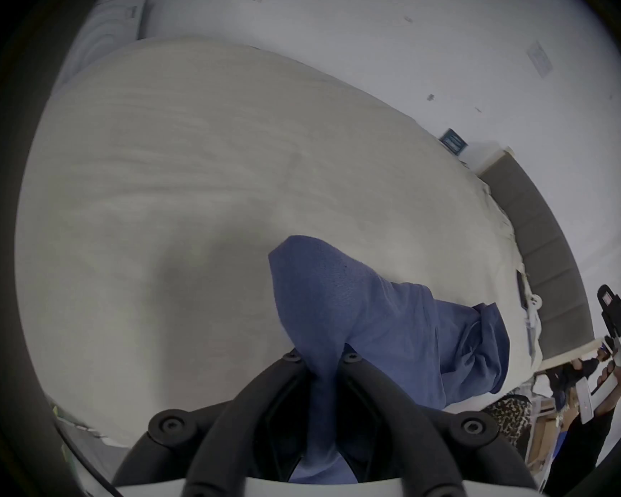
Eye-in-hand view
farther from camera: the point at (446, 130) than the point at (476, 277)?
yes
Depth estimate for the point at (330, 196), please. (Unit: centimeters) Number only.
26.2
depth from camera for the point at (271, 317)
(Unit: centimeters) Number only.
16.7
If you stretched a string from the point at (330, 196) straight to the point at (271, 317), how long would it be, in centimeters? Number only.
17.0
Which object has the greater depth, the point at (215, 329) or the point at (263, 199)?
point at (263, 199)
